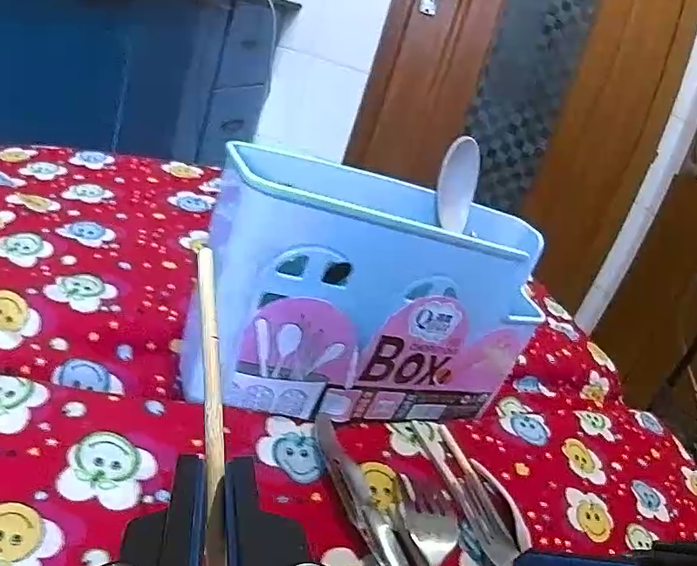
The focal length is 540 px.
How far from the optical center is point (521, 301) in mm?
319

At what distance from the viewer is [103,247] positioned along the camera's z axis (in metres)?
0.328

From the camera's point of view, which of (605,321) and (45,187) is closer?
(45,187)

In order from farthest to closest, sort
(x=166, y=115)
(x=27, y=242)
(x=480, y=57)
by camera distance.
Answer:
1. (x=480, y=57)
2. (x=166, y=115)
3. (x=27, y=242)

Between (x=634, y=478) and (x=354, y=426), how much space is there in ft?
0.700

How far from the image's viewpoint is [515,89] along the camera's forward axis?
56.51 inches

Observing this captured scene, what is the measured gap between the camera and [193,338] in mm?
264

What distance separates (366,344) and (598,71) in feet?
4.862

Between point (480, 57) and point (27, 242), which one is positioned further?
point (480, 57)

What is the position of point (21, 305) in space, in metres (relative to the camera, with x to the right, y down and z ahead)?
(-0.171, 0.010, 0.247)

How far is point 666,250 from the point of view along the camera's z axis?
4.193ft

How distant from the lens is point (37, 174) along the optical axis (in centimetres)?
39.1

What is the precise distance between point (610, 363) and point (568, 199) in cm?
118.1

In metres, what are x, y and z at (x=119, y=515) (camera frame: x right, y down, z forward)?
(-0.082, 0.087, 0.174)

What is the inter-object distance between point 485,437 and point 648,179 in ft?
4.816

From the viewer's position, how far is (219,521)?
0.340 feet

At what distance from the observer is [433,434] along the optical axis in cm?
28.6

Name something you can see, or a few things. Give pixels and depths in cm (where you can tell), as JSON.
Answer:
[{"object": "single wooden chopstick", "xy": [212, 398]}, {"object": "pale blue utensil box", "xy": [363, 303], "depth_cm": 23.7}]
